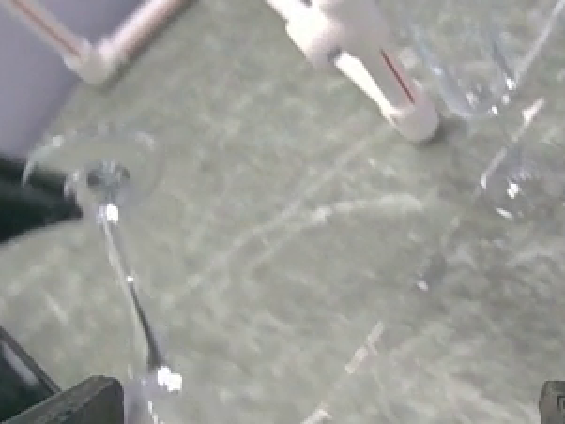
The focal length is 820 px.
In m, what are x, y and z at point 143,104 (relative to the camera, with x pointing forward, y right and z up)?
(0.879, -0.142, 0.110)

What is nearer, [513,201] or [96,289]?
[513,201]

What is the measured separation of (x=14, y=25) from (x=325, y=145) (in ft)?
1.294

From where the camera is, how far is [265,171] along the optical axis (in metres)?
0.749

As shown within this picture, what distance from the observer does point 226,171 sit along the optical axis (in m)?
0.773

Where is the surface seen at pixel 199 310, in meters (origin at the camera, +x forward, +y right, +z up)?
(0.711, -0.070, -0.086)

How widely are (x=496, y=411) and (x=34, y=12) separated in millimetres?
589

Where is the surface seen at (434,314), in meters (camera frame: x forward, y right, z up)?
(0.596, 0.114, -0.076)

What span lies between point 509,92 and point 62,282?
0.459 metres

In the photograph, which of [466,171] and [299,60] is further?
[299,60]

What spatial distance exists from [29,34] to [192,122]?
0.762 ft

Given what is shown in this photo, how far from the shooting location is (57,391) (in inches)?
29.67

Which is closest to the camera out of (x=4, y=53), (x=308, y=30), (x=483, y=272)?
(x=308, y=30)

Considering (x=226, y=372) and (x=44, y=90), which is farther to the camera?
(x=44, y=90)

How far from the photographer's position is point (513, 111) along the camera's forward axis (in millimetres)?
645

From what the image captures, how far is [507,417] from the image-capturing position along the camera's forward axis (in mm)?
532

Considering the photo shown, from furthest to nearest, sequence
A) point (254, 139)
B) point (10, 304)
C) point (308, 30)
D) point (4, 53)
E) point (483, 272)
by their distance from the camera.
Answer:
point (4, 53) > point (10, 304) > point (254, 139) > point (483, 272) > point (308, 30)

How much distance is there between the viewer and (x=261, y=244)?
711mm

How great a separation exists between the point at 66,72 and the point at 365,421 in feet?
1.907

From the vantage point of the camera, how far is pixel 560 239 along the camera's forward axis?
1.883 feet

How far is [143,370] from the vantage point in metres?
0.714

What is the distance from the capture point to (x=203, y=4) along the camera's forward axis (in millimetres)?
904

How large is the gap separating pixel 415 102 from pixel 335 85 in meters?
0.136
